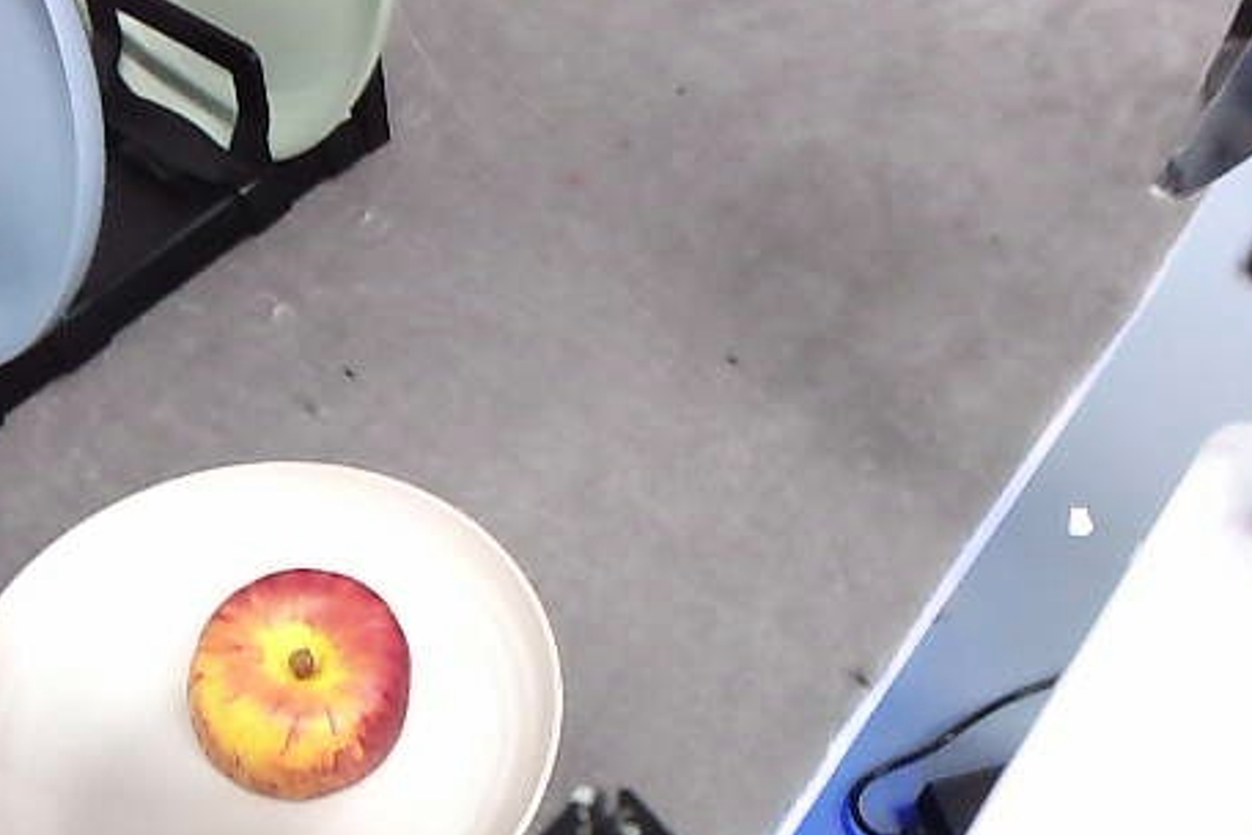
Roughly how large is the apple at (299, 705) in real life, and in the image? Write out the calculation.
Physical size: about 7.5 cm
Opposite edges: (299, 569), (299, 797)
Size in pixels = 797 - 569 = 228 px
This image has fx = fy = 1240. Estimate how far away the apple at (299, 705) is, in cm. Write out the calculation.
Depth = focal length * physical size / size in pixels = 1240 * 7.5 / 228 = 40.8 cm
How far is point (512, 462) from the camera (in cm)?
50.8
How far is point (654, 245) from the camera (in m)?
0.579
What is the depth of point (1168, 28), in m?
0.691
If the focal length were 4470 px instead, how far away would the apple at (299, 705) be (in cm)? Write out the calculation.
Depth = focal length * physical size / size in pixels = 4470 * 7.5 / 228 = 147.0 cm
